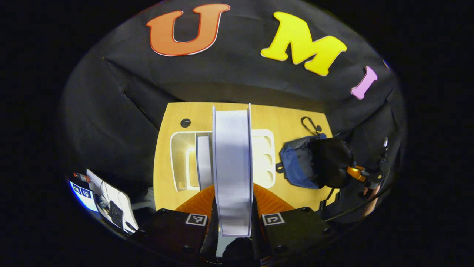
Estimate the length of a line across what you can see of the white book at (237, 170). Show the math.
Actual size ≈ 3.8 cm
Edges: (213, 171), (252, 170)
Size in the image = √((252 - 213)² + (171 - 170)²) = 39 px
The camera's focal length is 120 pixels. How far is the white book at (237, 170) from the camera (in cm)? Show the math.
Depth = focal length × actual size / size in the image = 120 × 3.8 / 39 = 11.7 cm
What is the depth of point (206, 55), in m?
0.320
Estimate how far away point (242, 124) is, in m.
0.119
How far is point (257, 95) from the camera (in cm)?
56.4
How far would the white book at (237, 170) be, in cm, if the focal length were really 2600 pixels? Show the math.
Depth = focal length × actual size / size in the image = 2600 × 3.8 / 39 = 253.3 cm
